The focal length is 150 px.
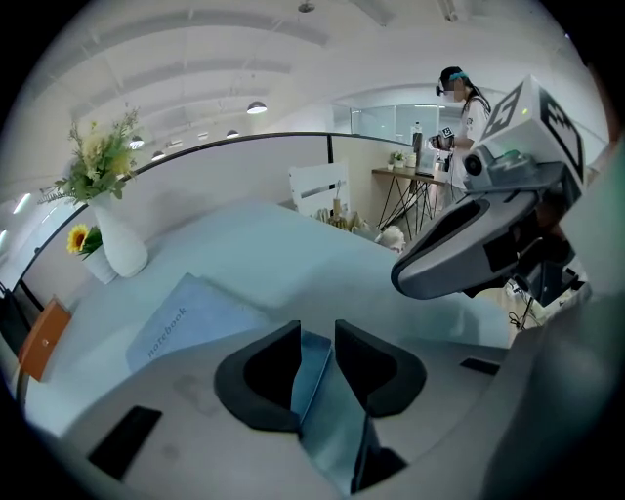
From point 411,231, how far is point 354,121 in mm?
4063

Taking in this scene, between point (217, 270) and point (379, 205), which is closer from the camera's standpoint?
point (217, 270)

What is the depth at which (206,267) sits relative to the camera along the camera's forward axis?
0.725 ft

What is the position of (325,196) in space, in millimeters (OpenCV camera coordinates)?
(48, -252, 684)

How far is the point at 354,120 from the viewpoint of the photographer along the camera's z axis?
354.5cm

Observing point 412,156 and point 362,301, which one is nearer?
point 362,301

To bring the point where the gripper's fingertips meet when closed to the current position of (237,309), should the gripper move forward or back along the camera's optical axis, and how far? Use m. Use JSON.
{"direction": "forward", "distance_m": 0.027}

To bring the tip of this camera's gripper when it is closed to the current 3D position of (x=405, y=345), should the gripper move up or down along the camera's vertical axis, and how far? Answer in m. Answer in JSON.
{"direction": "down", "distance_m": 0.032}

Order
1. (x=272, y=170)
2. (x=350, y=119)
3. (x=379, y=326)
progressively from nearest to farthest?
(x=379, y=326), (x=272, y=170), (x=350, y=119)

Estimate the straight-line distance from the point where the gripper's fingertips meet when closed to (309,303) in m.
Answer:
0.05

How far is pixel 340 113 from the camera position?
10.940 feet

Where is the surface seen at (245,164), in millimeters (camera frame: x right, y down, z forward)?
(-293, -355, 534)

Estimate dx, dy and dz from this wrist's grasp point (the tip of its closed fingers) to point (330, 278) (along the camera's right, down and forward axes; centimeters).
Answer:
(1.1, -1.6, 7.3)

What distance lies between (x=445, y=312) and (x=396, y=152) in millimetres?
1664

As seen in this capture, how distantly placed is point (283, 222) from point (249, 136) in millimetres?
499

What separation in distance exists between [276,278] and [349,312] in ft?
0.33

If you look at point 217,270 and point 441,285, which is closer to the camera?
point 441,285

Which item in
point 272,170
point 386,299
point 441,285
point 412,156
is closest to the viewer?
point 441,285

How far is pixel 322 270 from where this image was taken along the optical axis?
0.20 meters

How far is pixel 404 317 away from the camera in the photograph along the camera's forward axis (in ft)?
0.42

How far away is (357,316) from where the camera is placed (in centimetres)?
13.6

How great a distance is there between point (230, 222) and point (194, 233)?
0.363ft

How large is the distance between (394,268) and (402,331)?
7.3 cm

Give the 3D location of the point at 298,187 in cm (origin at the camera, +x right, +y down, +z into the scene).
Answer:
(-7.0, -25.4, 57.1)

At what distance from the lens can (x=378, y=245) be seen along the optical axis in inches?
9.09

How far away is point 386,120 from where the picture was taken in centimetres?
306.2

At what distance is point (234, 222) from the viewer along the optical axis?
1.225 ft
